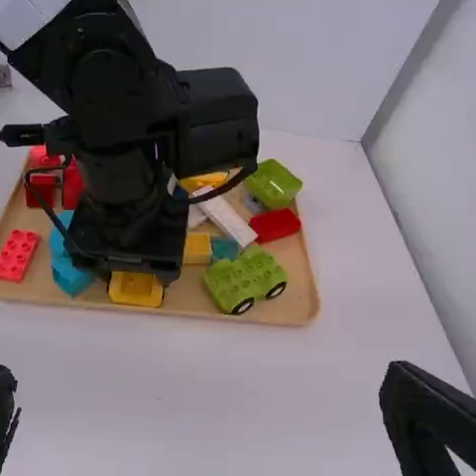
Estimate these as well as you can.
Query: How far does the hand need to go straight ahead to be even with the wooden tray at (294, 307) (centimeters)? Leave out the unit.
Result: 30.8
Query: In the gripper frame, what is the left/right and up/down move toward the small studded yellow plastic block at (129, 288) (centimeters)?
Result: left 7.4 and down 14.9
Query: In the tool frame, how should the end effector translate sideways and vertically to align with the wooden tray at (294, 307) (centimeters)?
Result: right 11.1 and down 19.6
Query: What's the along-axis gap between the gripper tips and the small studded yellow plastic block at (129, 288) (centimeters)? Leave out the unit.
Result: 27.7
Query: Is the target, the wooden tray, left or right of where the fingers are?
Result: right
